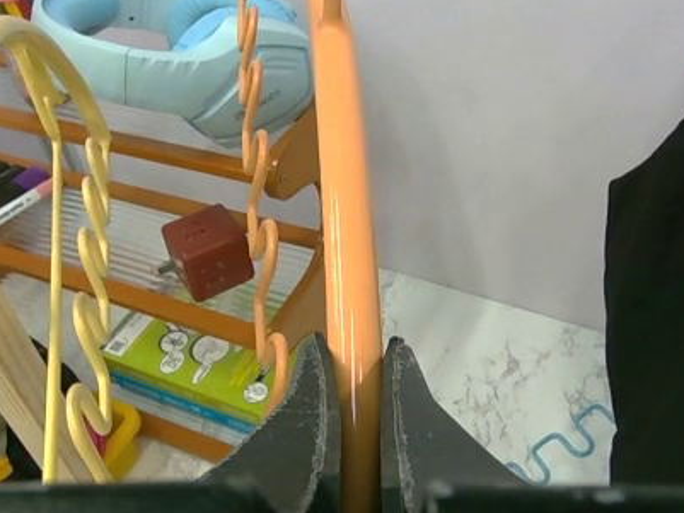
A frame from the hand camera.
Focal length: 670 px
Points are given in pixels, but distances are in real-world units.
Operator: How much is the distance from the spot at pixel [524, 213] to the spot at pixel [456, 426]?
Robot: About 61.1 cm
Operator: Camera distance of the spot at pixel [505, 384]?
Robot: About 67.7 cm
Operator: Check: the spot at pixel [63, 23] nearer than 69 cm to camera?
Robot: Yes
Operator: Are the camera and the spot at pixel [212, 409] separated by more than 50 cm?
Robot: Yes
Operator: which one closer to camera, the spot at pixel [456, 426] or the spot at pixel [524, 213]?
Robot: The spot at pixel [456, 426]
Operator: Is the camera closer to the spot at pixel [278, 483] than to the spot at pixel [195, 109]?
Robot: Yes
